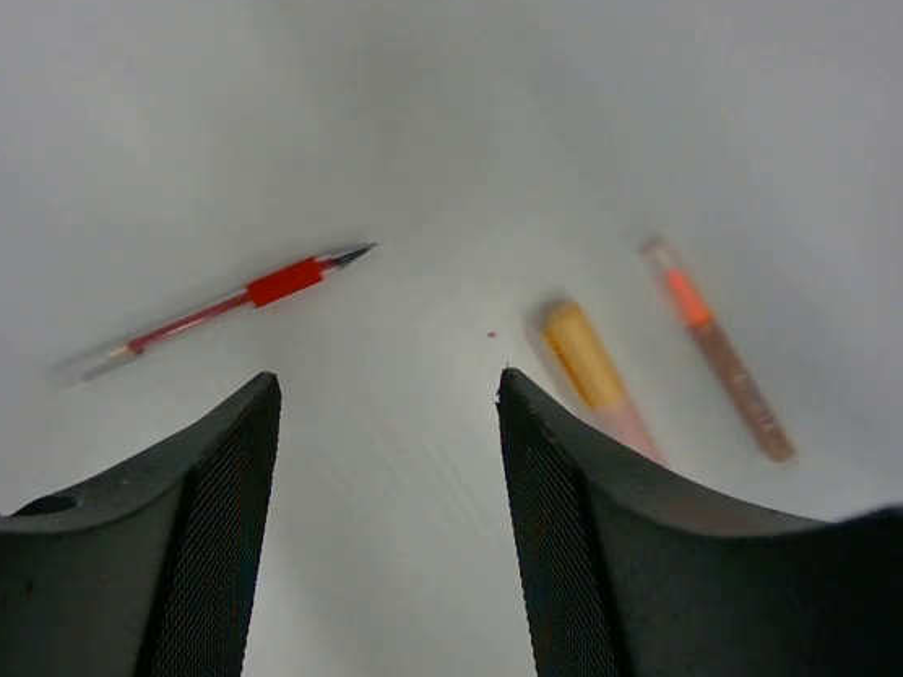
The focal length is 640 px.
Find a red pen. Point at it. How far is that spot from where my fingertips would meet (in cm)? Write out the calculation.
Where the fingertips would meet: pixel (385, 384), depth ~ 14.9 cm
Red pen: pixel (312, 270), depth ~ 25.3 cm
Forward = object depth - fingertip depth = 25.3 - 14.9 = 10.4 cm
Right of the fingertips ~ -3.0 cm
Down from the fingertips ~ -3.2 cm
Straight-line distance = sqrt(forward**2 + right**2 + down**2) = sqrt(10.4**2 + (-3.0)**2 + (-3.2)**2) = 11.3 cm
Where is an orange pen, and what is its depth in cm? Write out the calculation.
Pixel: (728, 367)
Edges: (649, 240), (784, 460)
Size in pixels = sqrt((784 - 649)**2 + (460 - 240)**2) = 258 px
Real size ~ 11.8 cm
Distance from the camera = focal length * real size / size in pixels = 640 * 11.8 / 258 = 29.3 cm
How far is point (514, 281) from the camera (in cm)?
27.1
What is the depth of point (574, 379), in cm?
26.4
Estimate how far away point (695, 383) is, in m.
0.284
